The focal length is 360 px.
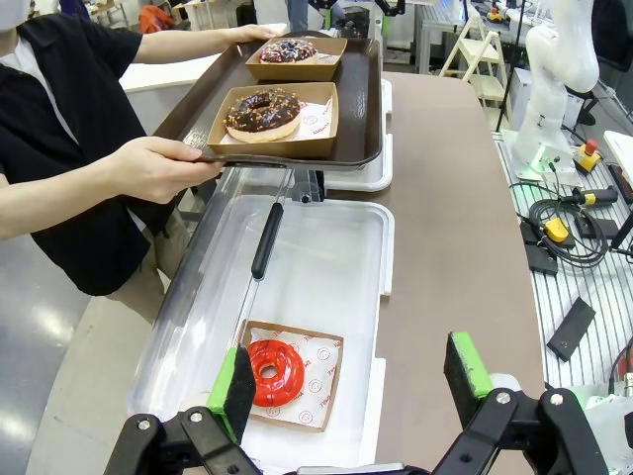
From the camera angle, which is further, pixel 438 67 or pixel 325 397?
pixel 438 67

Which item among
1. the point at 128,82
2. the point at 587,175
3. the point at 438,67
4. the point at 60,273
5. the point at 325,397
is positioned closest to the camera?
the point at 325,397

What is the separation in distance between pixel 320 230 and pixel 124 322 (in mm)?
1380

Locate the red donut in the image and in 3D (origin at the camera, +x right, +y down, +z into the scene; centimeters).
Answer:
[275,367], at (-5.2, 16.4, 44.6)

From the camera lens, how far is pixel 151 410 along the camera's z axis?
41.3cm

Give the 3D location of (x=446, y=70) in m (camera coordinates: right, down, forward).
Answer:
(0.815, -1.062, 1.954)

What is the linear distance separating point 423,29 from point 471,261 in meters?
1.836

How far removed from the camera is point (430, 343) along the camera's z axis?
1.573 ft

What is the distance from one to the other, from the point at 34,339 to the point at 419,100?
2.117 metres

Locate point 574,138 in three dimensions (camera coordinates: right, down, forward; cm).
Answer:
(187.3, -75.0, 204.1)

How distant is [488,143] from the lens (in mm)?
756

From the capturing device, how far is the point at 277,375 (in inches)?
17.07

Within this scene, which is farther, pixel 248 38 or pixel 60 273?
pixel 60 273

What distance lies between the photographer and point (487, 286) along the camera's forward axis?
0.529m

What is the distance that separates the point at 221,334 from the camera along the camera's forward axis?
507mm

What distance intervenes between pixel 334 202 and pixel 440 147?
1.016ft

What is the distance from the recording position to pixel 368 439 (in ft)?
1.254

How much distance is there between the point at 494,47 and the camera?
5.258 feet
